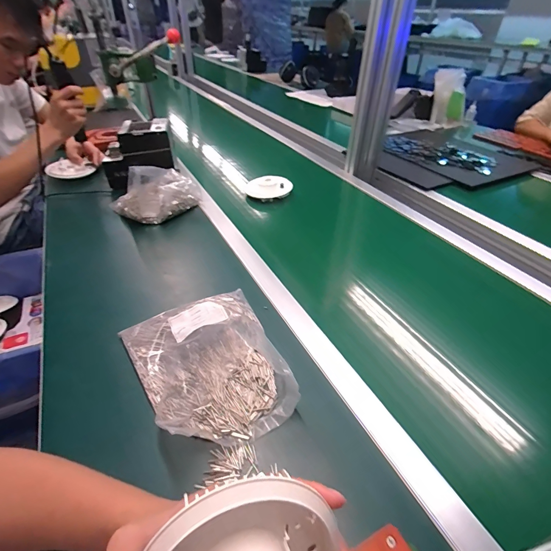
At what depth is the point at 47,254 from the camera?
70.5cm

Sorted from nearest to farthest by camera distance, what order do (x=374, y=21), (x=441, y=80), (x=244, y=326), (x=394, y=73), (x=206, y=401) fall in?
(x=206, y=401) < (x=244, y=326) < (x=374, y=21) < (x=394, y=73) < (x=441, y=80)

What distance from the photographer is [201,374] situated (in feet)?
1.471

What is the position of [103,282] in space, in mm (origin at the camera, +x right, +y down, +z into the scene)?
(-327, 14, 628)

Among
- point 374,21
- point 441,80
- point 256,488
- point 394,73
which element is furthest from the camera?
point 441,80

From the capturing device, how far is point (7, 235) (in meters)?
1.041

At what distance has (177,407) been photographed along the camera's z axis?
0.413m

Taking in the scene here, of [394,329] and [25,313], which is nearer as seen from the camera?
[394,329]

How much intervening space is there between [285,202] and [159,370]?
146.6cm

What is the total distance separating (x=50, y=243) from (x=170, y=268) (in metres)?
0.296

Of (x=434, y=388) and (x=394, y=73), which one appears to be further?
(x=394, y=73)

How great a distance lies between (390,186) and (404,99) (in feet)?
2.773

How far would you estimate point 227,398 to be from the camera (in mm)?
429

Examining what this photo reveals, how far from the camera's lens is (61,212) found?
809 millimetres

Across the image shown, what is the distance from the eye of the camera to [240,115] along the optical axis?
6.801 feet

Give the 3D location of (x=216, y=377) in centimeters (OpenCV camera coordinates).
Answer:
(-8.0, 13.8, 44.8)

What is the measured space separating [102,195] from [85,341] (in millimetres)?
514

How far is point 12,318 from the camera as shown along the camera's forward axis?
0.943 metres

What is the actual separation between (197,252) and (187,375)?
1.064ft

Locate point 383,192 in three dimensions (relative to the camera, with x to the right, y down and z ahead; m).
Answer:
(0.350, -0.270, 1.072)

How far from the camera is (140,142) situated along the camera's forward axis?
0.845 meters

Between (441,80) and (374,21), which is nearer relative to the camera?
(374,21)

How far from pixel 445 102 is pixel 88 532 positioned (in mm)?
1876
